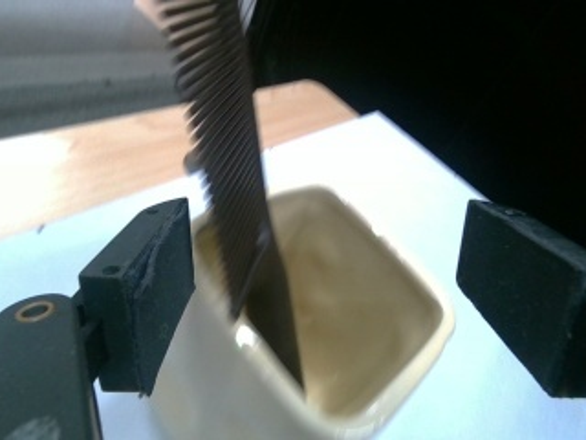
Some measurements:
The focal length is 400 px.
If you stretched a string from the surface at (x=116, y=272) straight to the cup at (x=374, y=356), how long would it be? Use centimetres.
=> I get 14.0 cm.
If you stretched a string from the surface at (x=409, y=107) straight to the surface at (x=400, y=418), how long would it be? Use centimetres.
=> I get 106.9 cm.
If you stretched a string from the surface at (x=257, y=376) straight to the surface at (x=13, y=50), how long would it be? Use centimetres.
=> I get 185.0 cm.
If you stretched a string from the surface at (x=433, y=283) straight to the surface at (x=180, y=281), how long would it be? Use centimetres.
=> I get 9.9 cm.
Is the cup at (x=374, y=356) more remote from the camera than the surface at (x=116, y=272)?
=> yes
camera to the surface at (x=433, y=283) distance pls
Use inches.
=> Depth: 5.9 in.
